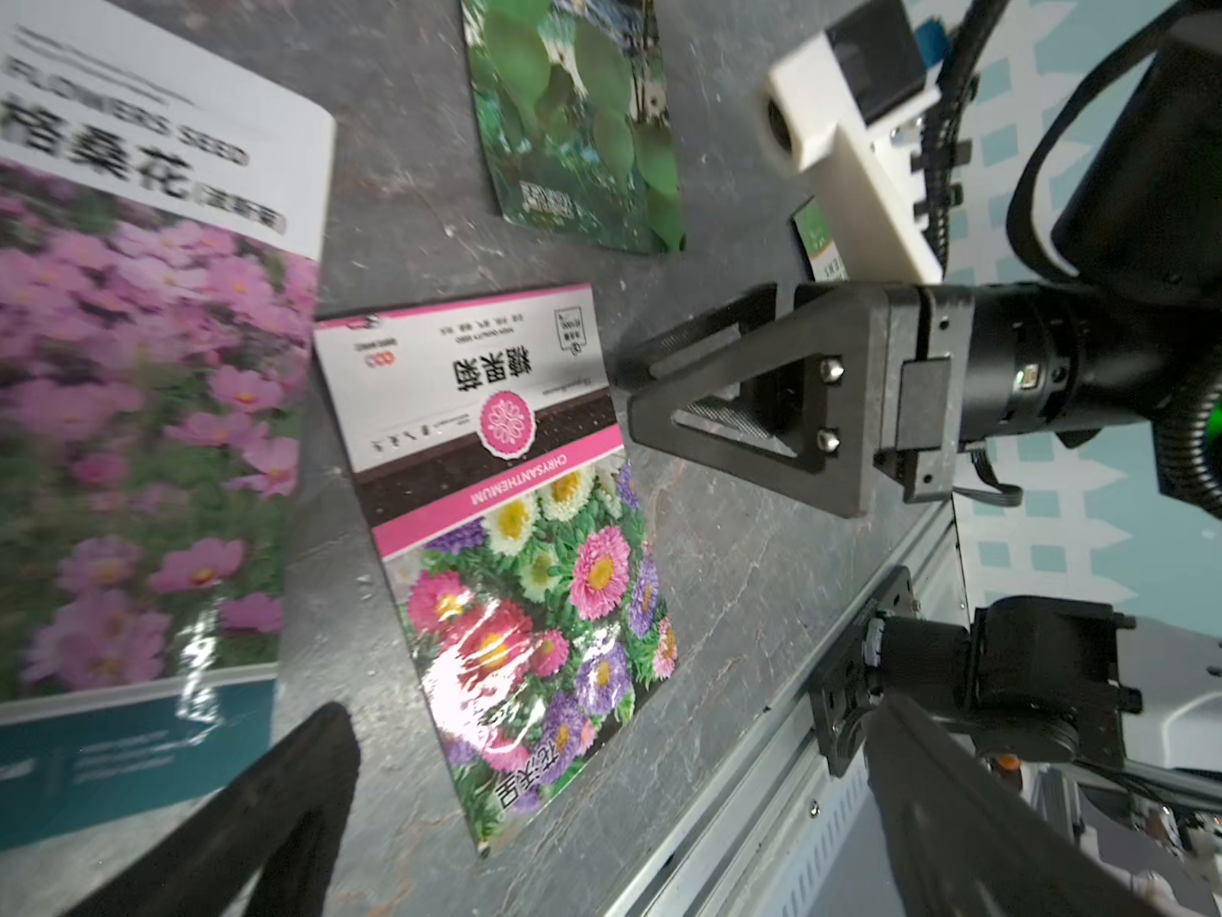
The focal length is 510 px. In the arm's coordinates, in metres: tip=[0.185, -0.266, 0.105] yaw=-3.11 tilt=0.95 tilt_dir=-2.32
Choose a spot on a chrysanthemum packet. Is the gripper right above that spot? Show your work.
Chrysanthemum packet: at (504, 510)
Where the gripper would land: (402, 653)
Offset right in the picture ≈ 0.035 m
Offset up in the picture ≈ 0.042 m
Picture right, in the arm's axes = (cos(yaw), sin(yaw)) = (cos(-3.11), sin(-3.11)) = (-1.000, -0.032)
Picture up, in the arm's axes = (-sin(yaw), cos(yaw)) = (0.032, -1.000)
Move = offset right * picture right + offset up * picture up = 0.035 * (-1.000, -0.032) + 0.042 * (0.032, -1.000) = (-0.034, -0.043) m
New position = tip + move = (0.185, -0.266) + (-0.034, -0.043) = (0.151, -0.309) m
Length of the move = sqrt((-0.034)^2 + (-0.043)^2) = 0.055 m
Lined up (within 0.02 m)? 0.055 >= 0.02, so no
